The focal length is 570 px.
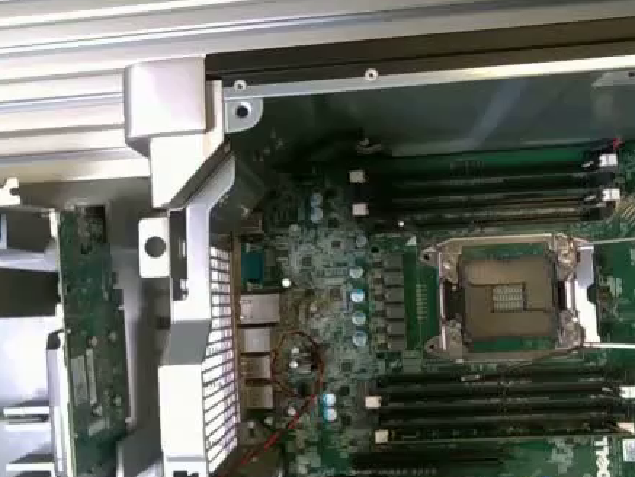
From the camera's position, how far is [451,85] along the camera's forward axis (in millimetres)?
220

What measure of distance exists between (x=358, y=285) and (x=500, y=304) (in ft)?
0.288

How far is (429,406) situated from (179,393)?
184 millimetres

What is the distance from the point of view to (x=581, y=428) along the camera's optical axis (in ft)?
1.086

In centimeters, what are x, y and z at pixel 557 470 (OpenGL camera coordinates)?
(14.5, -14.0, -33.7)

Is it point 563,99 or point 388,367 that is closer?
point 563,99

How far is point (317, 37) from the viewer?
1.299ft

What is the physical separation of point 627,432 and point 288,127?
0.258 metres

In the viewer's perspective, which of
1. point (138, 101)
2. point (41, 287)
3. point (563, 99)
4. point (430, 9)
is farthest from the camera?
point (430, 9)

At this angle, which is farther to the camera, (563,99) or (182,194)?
(563,99)

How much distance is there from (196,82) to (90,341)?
18.0 centimetres

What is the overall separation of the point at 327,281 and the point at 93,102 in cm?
21.0

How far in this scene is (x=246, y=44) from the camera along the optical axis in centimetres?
40.0

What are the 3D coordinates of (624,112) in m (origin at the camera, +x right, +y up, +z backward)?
(0.154, 0.063, -0.292)

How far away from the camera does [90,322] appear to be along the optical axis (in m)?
0.331

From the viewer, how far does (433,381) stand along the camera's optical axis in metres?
0.346

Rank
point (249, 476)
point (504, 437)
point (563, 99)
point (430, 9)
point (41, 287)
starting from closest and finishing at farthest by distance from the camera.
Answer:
point (563, 99)
point (249, 476)
point (504, 437)
point (41, 287)
point (430, 9)

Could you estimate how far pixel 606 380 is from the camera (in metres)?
0.336

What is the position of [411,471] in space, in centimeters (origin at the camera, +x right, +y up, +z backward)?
(5.8, -14.4, -34.5)

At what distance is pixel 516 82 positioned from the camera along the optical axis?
222 millimetres

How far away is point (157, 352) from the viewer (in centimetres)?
38.4

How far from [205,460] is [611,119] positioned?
0.860 ft
